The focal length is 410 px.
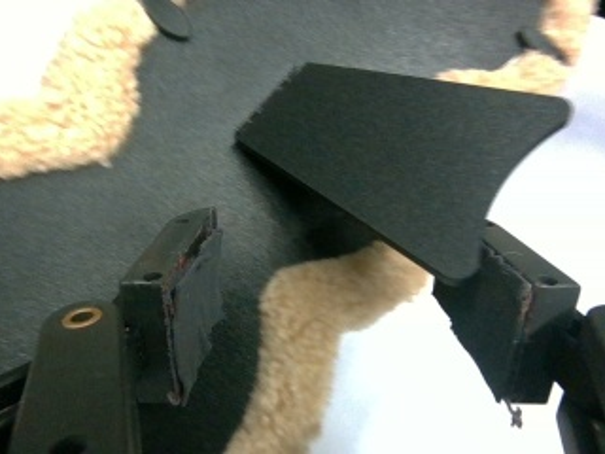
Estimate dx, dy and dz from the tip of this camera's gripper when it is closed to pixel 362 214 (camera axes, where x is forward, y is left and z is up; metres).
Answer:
(-0.019, -0.007, 0.010)

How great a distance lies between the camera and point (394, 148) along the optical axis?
0.100m

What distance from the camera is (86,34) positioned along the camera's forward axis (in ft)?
0.359

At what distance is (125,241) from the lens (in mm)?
106

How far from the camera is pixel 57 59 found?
108 millimetres

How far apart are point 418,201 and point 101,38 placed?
0.096 meters

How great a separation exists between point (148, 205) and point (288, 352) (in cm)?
5.5

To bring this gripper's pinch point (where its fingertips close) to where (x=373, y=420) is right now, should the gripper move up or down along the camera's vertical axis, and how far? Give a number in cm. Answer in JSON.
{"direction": "down", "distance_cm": 6.0}

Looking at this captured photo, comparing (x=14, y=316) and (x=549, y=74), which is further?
(x=549, y=74)

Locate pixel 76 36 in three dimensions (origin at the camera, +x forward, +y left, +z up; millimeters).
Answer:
(109, 61, 52)

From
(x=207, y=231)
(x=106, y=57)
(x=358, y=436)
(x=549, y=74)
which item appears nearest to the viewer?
(x=207, y=231)

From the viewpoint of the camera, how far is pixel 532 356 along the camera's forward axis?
0.071 m

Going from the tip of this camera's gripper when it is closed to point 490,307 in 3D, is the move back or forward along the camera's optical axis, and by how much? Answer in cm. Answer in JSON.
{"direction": "back", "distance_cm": 3.6}

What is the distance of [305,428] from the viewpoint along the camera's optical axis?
4.13 inches

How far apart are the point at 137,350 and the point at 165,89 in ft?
0.270

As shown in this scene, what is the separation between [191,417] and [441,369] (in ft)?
0.328

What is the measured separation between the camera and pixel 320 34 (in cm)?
14.1

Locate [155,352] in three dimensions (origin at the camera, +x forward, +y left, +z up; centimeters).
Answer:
(7.0, 2.5, -2.2)

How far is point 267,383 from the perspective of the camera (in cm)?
10.7

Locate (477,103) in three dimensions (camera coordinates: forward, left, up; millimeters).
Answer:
(97, -41, 29)

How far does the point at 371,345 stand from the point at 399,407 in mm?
24

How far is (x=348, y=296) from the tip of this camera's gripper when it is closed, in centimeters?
1.5

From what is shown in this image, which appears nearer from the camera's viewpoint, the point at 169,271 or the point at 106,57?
the point at 169,271

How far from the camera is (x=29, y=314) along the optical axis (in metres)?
0.094

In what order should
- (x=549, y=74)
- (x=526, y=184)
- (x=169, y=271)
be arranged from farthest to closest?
(x=526, y=184) → (x=549, y=74) → (x=169, y=271)

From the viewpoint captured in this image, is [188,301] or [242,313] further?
[242,313]

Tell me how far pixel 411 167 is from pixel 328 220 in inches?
1.48
